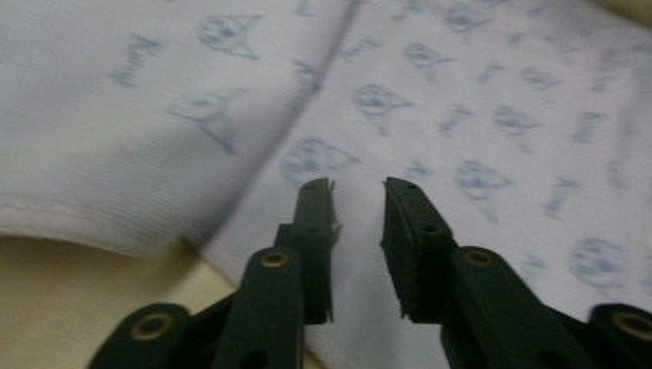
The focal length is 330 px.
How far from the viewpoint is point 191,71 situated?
14.0 cm

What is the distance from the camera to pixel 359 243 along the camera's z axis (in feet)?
0.459

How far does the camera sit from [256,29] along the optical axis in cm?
17.7

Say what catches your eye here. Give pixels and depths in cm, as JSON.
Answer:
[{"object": "towel", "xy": [477, 116], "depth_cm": 20.7}]

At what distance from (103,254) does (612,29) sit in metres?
0.423

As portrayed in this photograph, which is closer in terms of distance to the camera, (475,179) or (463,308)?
(463,308)

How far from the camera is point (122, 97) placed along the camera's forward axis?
112 mm

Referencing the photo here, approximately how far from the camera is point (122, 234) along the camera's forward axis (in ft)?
0.287

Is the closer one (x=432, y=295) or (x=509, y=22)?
(x=432, y=295)

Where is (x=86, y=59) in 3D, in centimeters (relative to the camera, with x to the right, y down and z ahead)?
(-8.4, -4.4, 11.6)

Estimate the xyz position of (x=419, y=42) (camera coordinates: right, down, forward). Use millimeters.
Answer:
(64, -98, 229)

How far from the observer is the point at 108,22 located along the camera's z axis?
0.137 meters

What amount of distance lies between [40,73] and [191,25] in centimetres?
7.8

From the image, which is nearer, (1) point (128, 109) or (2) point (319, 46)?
(1) point (128, 109)

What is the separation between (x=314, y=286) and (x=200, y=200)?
0.052 meters

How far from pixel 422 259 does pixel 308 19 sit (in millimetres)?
167

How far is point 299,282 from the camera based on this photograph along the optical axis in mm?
64

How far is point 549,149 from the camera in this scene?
209 mm
